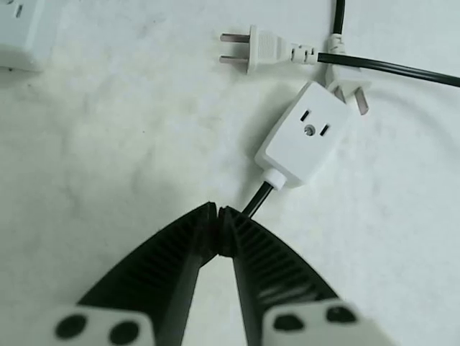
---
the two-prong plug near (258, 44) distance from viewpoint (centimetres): 17.7
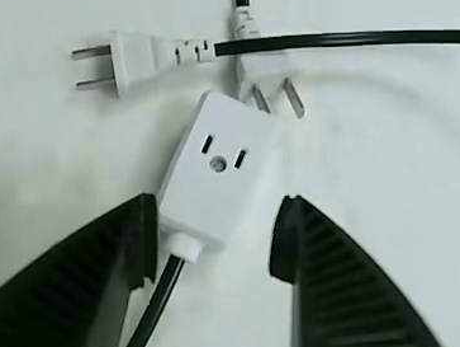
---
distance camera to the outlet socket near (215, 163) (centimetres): 19.8
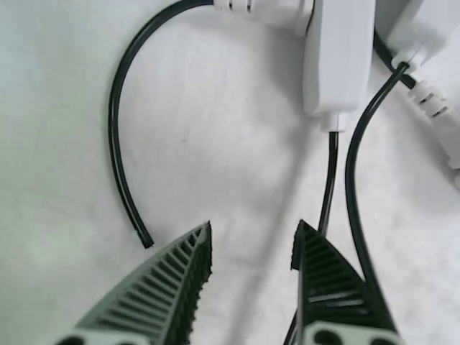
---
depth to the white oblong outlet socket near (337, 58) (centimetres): 11.8
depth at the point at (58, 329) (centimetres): 15.9
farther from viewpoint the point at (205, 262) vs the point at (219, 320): point at (219, 320)
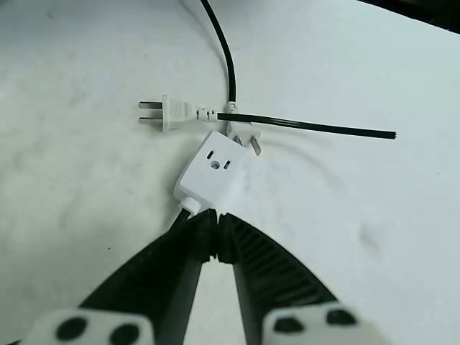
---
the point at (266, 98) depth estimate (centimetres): 28.4
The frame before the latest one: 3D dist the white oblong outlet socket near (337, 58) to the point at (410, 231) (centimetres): 8.7
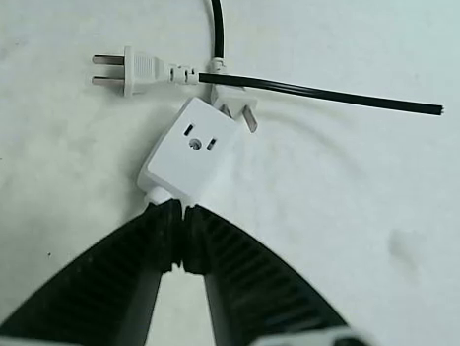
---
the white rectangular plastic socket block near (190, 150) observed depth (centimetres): 21.9
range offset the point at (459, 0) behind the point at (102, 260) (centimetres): 29.8
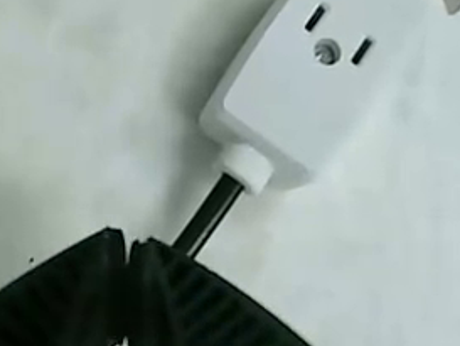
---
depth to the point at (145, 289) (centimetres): 12.2
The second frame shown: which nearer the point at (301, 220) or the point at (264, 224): point at (301, 220)
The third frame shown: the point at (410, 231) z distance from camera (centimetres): 14.9
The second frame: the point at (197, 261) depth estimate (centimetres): 20.5
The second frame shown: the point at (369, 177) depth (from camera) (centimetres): 22.3
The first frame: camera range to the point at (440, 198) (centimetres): 18.9
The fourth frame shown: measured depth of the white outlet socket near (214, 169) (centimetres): 21.6
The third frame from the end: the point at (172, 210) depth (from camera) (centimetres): 21.7
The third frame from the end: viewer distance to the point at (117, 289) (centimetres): 8.9
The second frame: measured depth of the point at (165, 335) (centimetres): 19.6
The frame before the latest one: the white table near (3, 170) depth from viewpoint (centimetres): 20.2
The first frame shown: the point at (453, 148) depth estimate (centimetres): 19.8
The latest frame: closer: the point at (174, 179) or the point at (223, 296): point at (223, 296)
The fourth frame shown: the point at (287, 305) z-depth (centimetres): 8.3
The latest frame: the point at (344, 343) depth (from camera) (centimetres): 17.5
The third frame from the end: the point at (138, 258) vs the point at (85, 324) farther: point at (138, 258)
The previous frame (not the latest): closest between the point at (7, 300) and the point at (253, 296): point at (253, 296)
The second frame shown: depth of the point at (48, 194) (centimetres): 20.2
